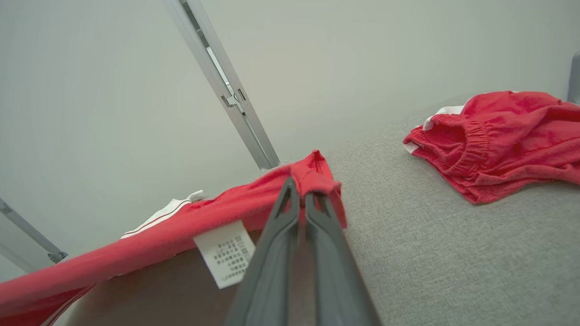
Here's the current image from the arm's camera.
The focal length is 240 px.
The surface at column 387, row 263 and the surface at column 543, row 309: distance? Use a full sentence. The estimated distance from the surface at column 543, row 309 to the surface at column 387, row 263 is 4.0 inches.
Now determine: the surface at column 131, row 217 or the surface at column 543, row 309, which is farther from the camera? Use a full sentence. As for the surface at column 131, row 217 and the surface at column 543, row 309, the farther away is the surface at column 131, row 217.
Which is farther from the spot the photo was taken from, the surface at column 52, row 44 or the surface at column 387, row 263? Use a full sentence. Comparing the surface at column 52, row 44 with the surface at column 387, row 263, the object at greater depth is the surface at column 52, row 44.
